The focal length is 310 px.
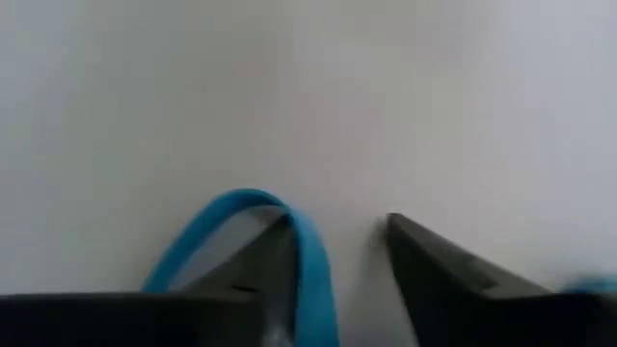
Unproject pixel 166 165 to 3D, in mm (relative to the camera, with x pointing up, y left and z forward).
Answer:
(3, 55, 115)

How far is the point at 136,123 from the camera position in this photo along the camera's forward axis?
11.9cm

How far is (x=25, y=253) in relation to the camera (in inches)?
4.18

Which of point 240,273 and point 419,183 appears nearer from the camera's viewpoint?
point 240,273

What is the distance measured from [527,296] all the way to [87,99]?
150mm

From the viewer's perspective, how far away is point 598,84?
0.13m

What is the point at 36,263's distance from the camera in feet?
0.35

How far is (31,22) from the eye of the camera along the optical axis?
129mm

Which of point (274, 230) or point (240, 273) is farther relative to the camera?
point (274, 230)

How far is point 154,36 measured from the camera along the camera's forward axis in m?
0.13

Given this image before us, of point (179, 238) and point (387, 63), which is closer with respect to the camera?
point (179, 238)

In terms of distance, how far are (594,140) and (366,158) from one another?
0.09 meters

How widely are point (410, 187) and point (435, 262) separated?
0.153ft

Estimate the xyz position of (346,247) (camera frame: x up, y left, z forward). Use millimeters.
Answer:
(-25, -11, 110)

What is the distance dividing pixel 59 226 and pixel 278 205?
0.08 meters

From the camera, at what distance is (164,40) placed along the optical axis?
0.422 ft

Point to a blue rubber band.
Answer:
(314, 275)

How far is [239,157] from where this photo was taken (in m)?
0.12
